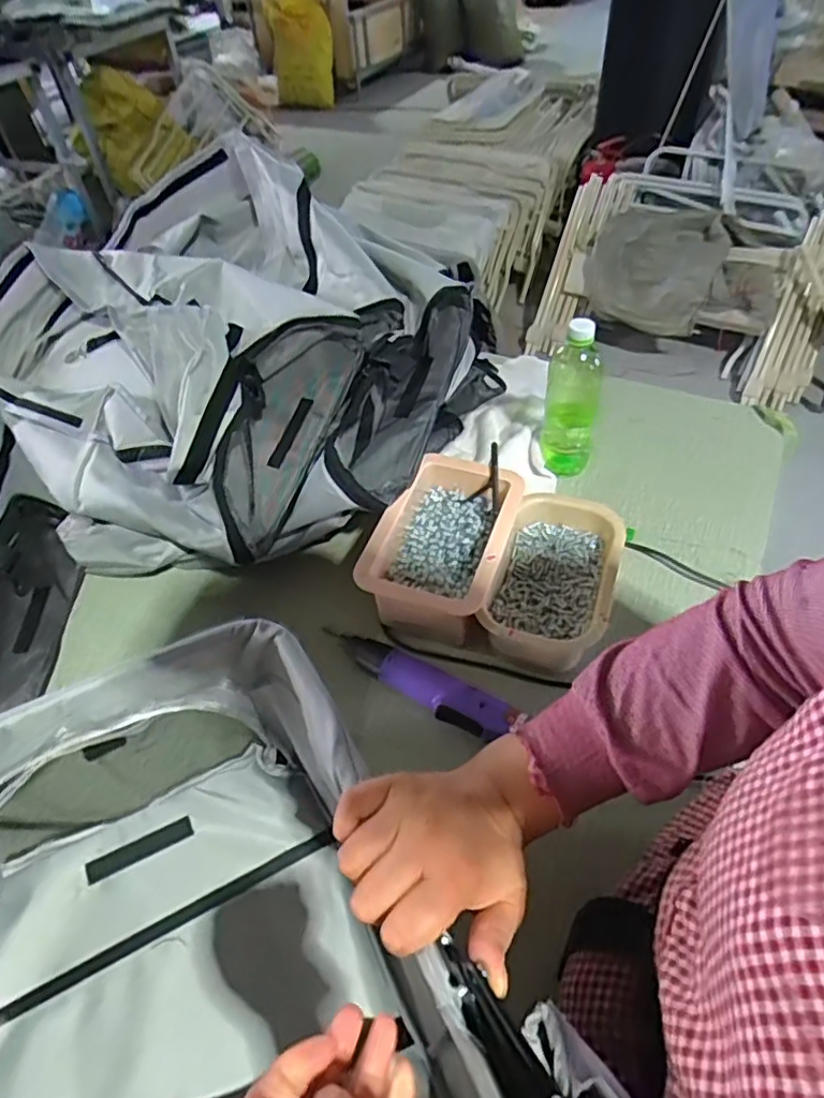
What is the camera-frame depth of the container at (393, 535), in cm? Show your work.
Opposite edges: (468, 461), (397, 632)
Actual span across the line of sight: about 20.7 cm
Apparent span = sqrt((468 - 397)^2 + (632 - 461)^2) = 185 px
Focal length: about 640 px
Distance = focal length * actual span / apparent span = 640 * 20.7 / 185 = 71.6 cm
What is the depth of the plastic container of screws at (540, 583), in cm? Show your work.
Opposite edges: (589, 501), (523, 666)
Actual span across the line of sight: about 19.2 cm
Apparent span = sqrt((589 - 523)^2 + (666 - 501)^2) = 178 px
Distance = focal length * actual span / apparent span = 640 * 19.2 / 178 = 69.0 cm
